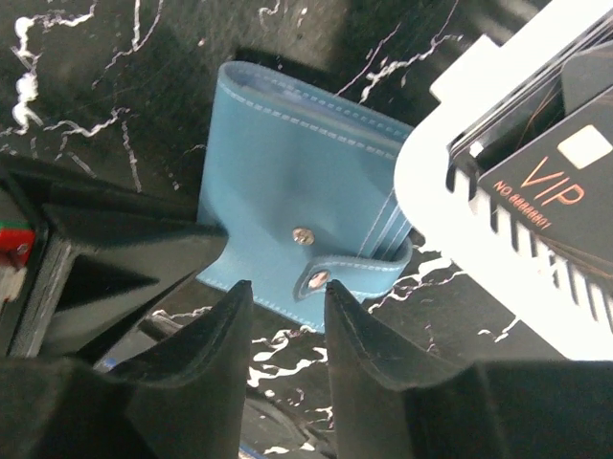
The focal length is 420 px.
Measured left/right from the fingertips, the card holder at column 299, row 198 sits 0.004 metres to the right.
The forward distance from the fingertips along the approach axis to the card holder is 0.025 metres.
